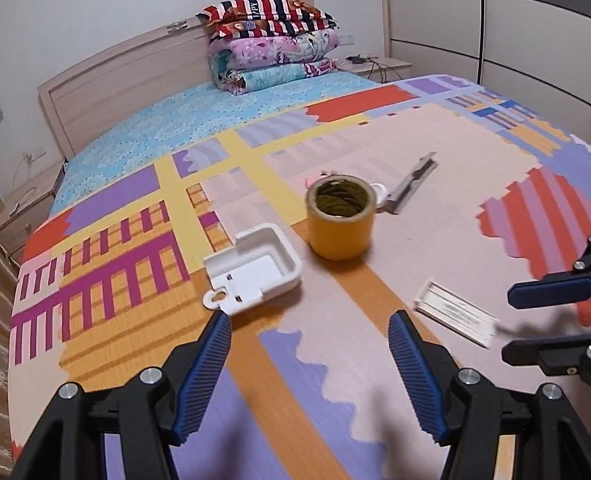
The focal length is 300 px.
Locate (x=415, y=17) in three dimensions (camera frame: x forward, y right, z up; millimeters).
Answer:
(1604, 829, 1597)

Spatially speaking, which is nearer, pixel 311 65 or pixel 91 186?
pixel 91 186

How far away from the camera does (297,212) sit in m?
0.25

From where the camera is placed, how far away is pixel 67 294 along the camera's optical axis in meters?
0.22

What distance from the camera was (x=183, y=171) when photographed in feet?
1.07

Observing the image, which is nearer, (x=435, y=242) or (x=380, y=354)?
(x=380, y=354)

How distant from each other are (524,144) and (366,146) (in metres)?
0.22

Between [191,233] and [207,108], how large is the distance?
1.22 m

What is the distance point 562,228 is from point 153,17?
6.273 ft

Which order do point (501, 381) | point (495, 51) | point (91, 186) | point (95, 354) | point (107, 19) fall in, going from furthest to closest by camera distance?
1. point (495, 51)
2. point (107, 19)
3. point (91, 186)
4. point (95, 354)
5. point (501, 381)

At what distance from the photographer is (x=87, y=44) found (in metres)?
1.11

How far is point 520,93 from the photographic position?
4.110ft

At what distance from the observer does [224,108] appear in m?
1.21

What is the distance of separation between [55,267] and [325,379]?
0.29 meters

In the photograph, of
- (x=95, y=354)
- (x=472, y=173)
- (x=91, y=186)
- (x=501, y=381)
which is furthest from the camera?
(x=91, y=186)

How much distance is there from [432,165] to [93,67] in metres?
1.81

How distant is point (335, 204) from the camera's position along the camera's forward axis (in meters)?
0.21

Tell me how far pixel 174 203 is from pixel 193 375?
0.778 feet

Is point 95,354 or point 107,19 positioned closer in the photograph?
point 95,354

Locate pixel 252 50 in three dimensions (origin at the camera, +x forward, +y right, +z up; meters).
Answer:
(1.229, -0.215, 0.897)

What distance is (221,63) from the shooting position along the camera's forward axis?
1443 millimetres

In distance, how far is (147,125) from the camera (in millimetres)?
1319

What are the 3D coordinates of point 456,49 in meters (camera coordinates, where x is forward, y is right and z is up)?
(1.481, 1.033, 1.253)
